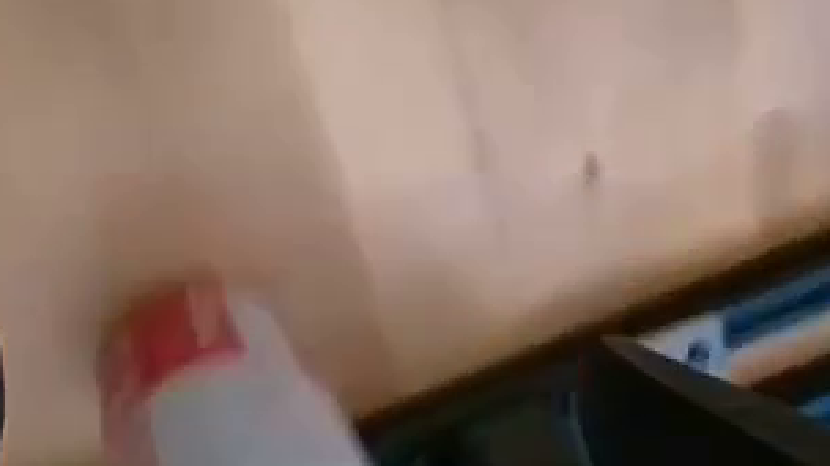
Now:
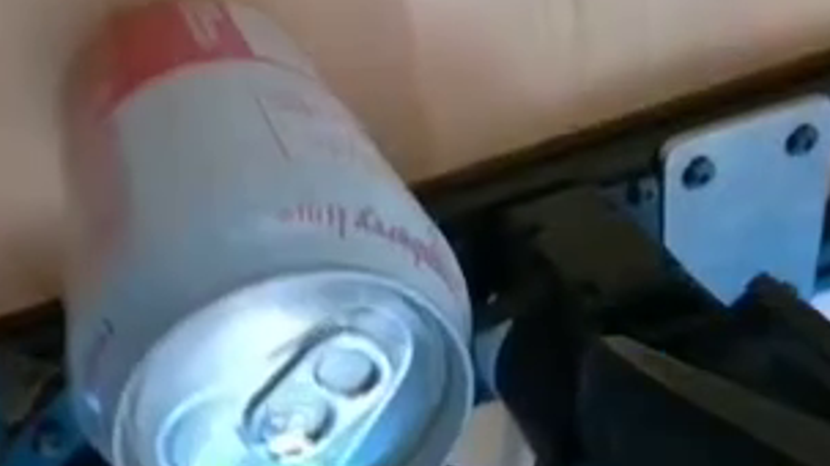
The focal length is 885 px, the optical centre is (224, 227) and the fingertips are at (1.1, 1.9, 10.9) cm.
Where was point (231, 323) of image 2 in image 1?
out of view
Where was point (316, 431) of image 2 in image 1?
out of view
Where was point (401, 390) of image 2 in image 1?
out of view
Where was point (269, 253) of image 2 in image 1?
out of view
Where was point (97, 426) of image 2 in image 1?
out of view
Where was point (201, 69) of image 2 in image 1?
[207, 367]
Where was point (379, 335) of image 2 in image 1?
out of view
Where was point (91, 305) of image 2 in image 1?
out of view
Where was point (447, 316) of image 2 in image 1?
out of view
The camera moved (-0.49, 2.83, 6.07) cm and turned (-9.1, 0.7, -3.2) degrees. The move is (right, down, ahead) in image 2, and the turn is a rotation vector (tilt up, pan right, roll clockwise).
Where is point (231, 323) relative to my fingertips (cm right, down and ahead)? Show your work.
In image 1: out of view, so can't triangulate
Estimated depth ~ 13.8 cm
Right of the camera = (x - centre x) * depth / focal length = (231 - 224) * 13.8 / 885 = 0.1 cm
Down from the camera = (y - centre y) * depth / focal length = (323 - 227) * 13.8 / 885 = 1.5 cm
Offset = (right, down, depth) - fingertips = (0.1, 1.5, 13.8) - (1.1, 1.9, 10.9) = (-1.0, -0.4, 2.9) cm
Would closing now pinch that exact spot? no
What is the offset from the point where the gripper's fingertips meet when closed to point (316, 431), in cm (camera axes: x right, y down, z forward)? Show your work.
In image 1: out of view, so can't triangulate
Estimated depth ~ 15.2 cm
Right of the camera = (x - centre x) * depth / focal length = (316 - 224) * 15.2 / 885 = 1.6 cm
Down from the camera = (y - centre y) * depth / focal length = (431 - 227) * 15.2 / 885 = 3.5 cm
Offset = (right, down, depth) - fingertips = (1.6, 3.5, 15.2) - (1.1, 1.9, 10.9) = (0.5, 1.6, 4.3) cm
Would closing now pinch that exact spot? no
